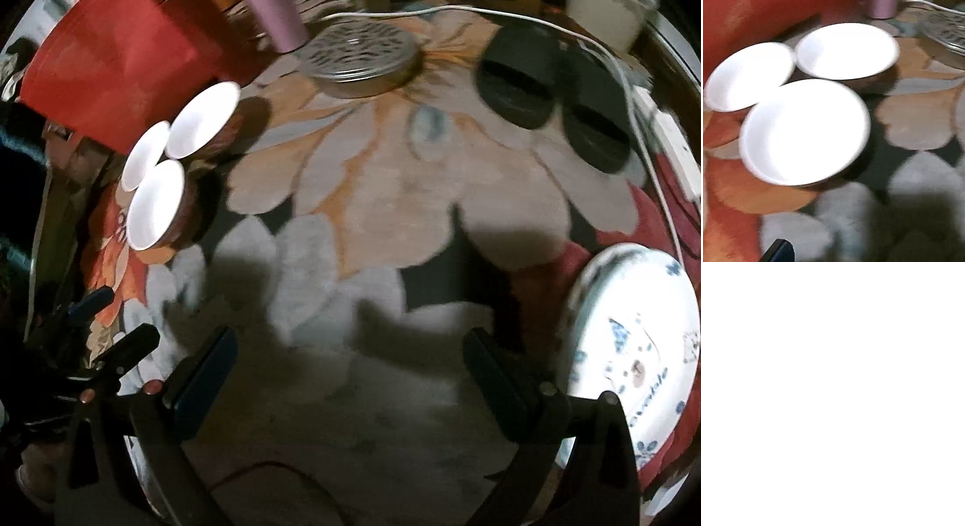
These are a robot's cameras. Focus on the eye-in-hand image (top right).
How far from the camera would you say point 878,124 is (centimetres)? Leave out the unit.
25.6
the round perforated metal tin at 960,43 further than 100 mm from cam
yes
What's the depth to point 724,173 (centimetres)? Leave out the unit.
23.9
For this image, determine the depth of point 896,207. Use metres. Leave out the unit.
0.200
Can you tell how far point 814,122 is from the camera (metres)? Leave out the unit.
0.235
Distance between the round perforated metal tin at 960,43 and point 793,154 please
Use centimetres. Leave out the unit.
27.0
